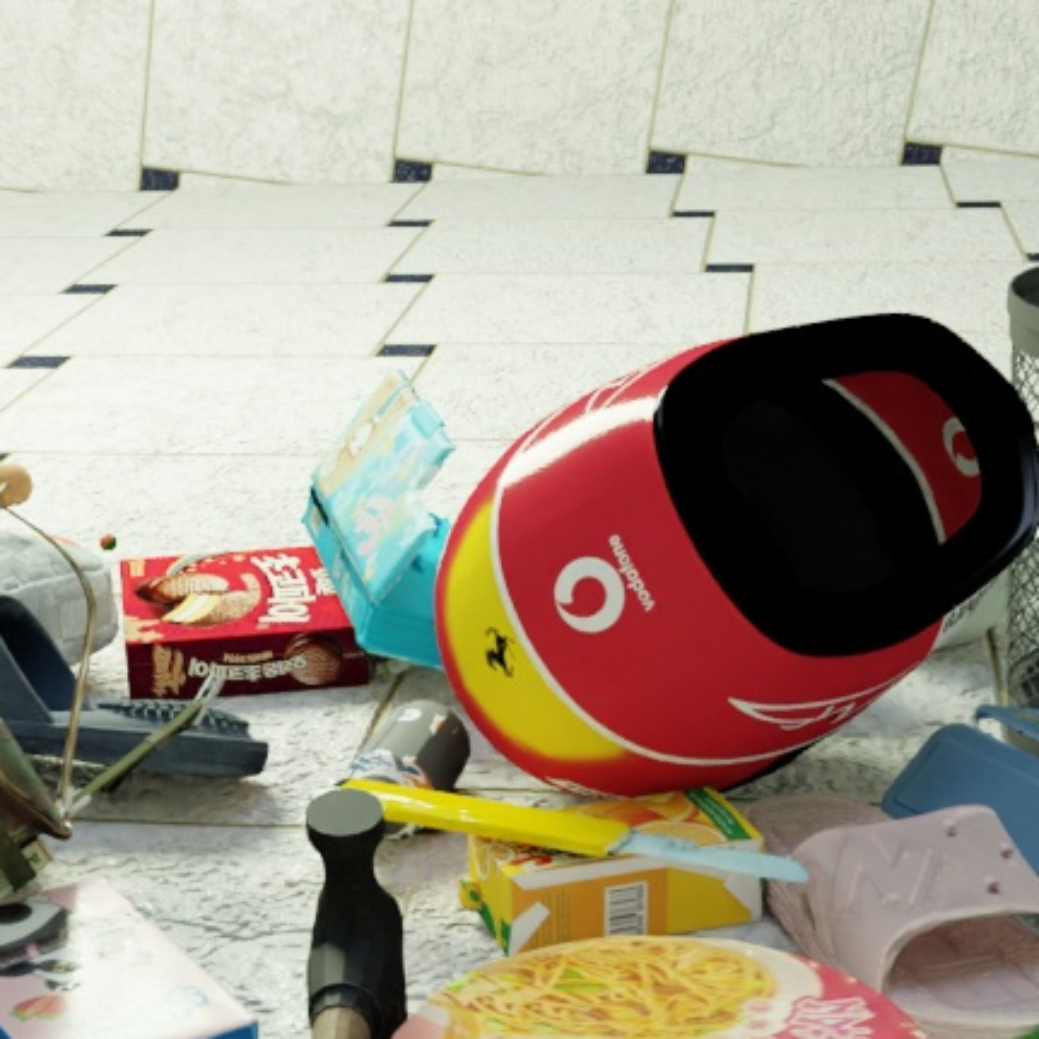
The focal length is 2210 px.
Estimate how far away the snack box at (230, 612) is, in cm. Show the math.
Opposite edges: (121, 640), (350, 621)
Real size ≈ 13.4 cm
Size in the image = sqrt((350 - 121)^2 + (640 - 621)^2) = 230 px
Distance = focal length * real size / size in the image = 2210 * 13.4 / 230 = 128.8 cm
